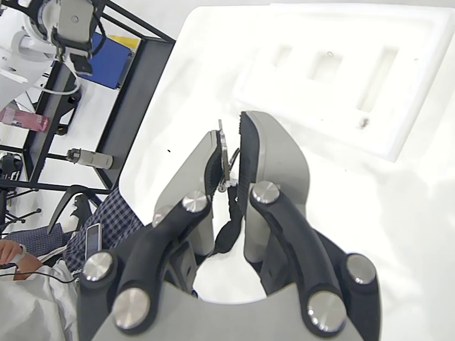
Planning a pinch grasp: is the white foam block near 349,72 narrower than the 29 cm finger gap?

Yes

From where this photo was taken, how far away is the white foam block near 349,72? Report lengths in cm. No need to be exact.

39 cm, roughly.

